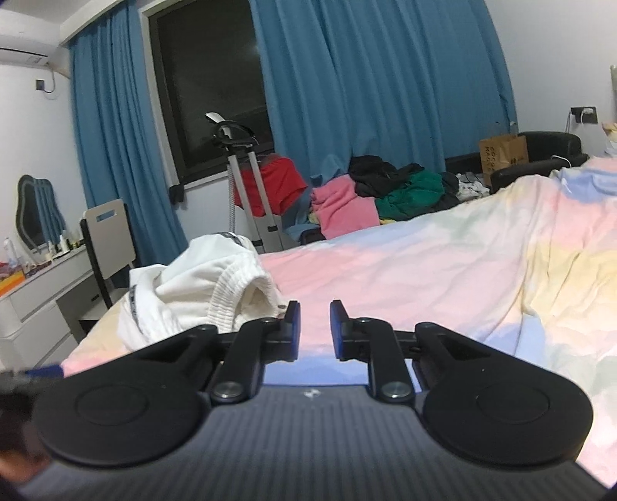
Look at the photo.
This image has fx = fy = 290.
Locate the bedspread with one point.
423,277
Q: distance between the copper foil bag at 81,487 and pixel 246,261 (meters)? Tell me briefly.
I can't answer that: there isn't a copper foil bag in the photo.
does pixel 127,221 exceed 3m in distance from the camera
no
